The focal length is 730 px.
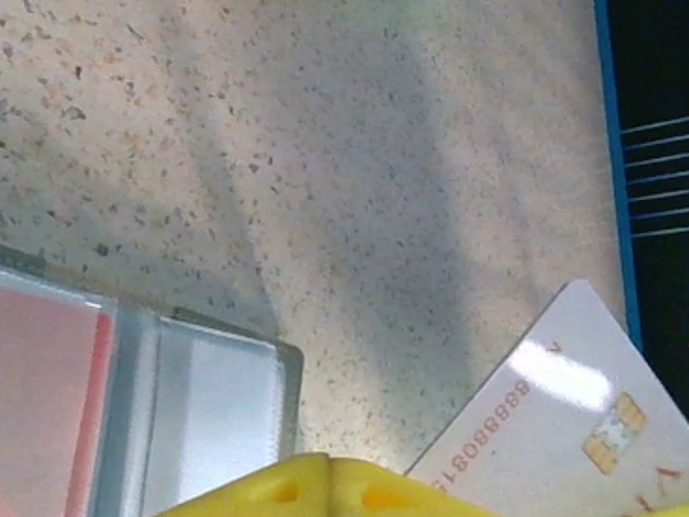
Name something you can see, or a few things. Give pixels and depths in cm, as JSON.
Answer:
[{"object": "reddish-pink credit card", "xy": [2, 441], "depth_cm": 15.0}, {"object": "whitish card", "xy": [572, 413], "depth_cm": 11.1}]

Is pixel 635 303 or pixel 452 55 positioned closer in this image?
pixel 452 55

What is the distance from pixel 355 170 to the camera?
300 millimetres

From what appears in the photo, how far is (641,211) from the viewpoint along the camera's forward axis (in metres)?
0.728

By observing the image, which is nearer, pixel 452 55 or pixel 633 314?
pixel 452 55

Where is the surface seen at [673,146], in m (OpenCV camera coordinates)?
(0.324, -0.111, 0.721)

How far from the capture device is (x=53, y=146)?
0.595 ft

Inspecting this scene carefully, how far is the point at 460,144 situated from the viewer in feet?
1.285

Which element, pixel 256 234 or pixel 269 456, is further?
pixel 256 234

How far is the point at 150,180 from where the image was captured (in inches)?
8.15

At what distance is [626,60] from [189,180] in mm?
669

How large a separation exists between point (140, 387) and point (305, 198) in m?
0.109

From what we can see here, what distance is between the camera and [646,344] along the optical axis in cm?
70.3

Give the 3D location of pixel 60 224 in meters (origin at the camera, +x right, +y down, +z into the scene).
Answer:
(-0.072, -0.008, 0.180)

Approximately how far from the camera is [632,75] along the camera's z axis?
0.758 meters

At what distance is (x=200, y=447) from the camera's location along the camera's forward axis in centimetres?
19.6

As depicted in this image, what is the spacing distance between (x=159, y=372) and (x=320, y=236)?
10.2 cm

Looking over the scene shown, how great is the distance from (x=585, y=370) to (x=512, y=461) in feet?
0.057
